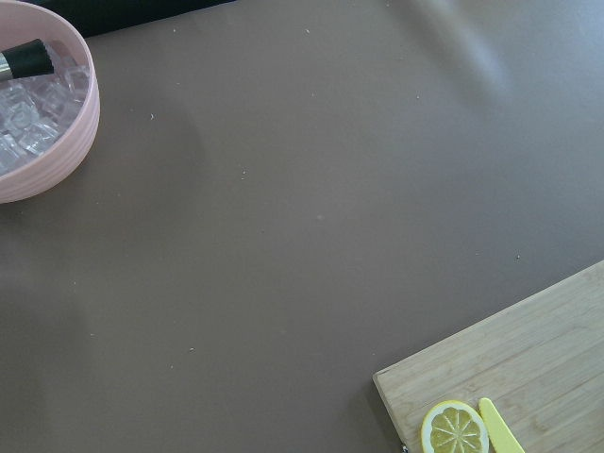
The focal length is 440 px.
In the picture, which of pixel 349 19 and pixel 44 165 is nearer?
pixel 44 165

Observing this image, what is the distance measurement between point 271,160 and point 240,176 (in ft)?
0.124

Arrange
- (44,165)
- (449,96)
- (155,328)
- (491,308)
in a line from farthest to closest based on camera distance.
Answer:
1. (449,96)
2. (491,308)
3. (155,328)
4. (44,165)

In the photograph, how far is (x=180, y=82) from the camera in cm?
50.0

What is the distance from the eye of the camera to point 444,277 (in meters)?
0.437

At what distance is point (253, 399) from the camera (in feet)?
1.259

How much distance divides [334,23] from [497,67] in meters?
0.210

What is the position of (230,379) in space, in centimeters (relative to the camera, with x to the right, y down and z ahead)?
(-6.3, 13.3, 38.8)

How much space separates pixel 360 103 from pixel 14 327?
416 mm

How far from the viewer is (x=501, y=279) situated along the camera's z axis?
0.441 meters

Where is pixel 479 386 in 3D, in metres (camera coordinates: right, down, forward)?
(0.157, 0.139, 0.387)

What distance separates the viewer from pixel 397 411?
37.3cm

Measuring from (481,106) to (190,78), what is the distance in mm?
342

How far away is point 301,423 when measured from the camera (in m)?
0.380

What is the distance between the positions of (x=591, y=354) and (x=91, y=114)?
50.5cm

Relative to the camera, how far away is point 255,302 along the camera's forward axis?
1.361ft

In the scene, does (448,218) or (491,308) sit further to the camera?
(448,218)

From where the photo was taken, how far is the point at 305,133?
48.7cm

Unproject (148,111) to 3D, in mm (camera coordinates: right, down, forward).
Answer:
(-169, -129, 483)

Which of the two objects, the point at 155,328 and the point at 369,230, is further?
the point at 369,230

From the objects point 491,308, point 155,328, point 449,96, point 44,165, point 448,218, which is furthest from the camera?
point 449,96

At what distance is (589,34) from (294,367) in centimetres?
57.2

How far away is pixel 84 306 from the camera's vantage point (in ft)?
1.320
